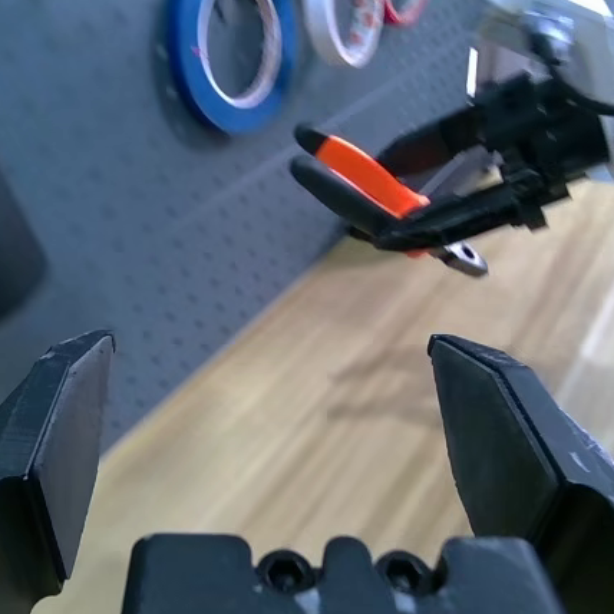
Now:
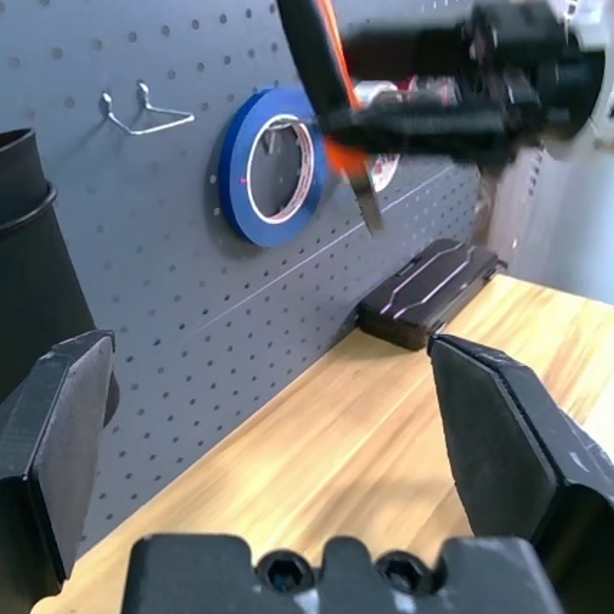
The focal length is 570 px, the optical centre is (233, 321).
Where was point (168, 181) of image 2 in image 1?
[106, 50]
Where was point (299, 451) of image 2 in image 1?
[291, 365]
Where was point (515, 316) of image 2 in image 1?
hidden
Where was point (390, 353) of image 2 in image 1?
[384, 258]
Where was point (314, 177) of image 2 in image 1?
[283, 51]
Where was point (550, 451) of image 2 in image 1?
on the gripper
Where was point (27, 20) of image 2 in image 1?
out of view
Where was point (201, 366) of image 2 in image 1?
[172, 275]
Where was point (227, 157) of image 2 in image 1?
[174, 21]
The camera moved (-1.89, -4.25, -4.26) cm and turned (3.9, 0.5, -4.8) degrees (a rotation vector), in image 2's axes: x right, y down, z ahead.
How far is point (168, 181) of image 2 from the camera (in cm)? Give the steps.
In image 1: (106, 50)
Lens distortion: small
Without the rotation = (106, 50) rotated by (-3.9, -0.5, 4.8) degrees = (126, 86)
Parallax in y = 86 - 181 = -95 px
Pixels from centre = 86 - 321 = -235 px
Depth = (focal length × move down - pixels from centre × move ahead) / parallax = (570 × (-4.25) - (-235) × (-4.26)) / (-95) = (-2422.5 - 1001.1) / (-95) = -3423.6 / (-95) = 36.0 cm
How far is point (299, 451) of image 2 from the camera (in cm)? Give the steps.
In image 1: (291, 365)
Lens distortion: small
Without the rotation = (291, 365) rotated by (-3.9, -0.5, 4.8) degrees = (281, 409)
Parallax in y = 409 - 451 = -42 px
Pixels from centre = 409 - 321 = 88 px
Depth = (focal length × move down - pixels from centre × move ahead) / parallax = (570 × (-4.25) - 88 × (-4.26)) / (-42) = (-2422.5 - (-374.88)) / (-42) = -2047.62 / (-42) = 48.8 cm
